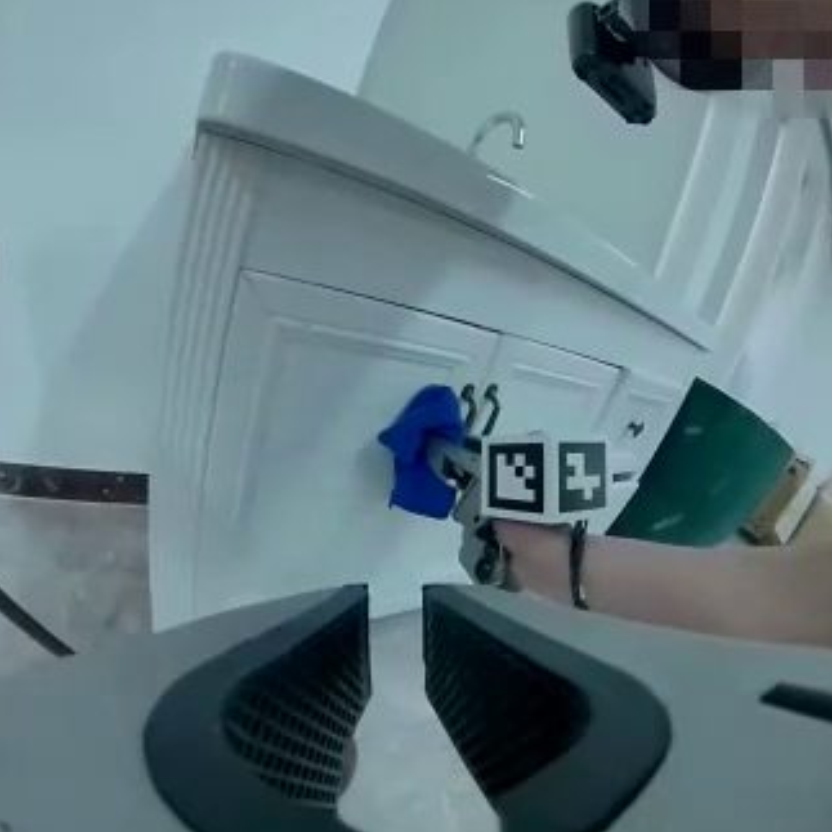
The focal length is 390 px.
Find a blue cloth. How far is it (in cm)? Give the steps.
Location: (423, 490)
Edges: (422, 390), (422, 513)
Apparent size = 513 - 390 = 123 px
Actual size: about 14.0 cm
Distance = focal length * actual size / apparent size = 390 * 14.0 / 123 = 44.4 cm
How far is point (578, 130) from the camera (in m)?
1.086
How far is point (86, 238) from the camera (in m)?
0.590
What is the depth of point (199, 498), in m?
0.348
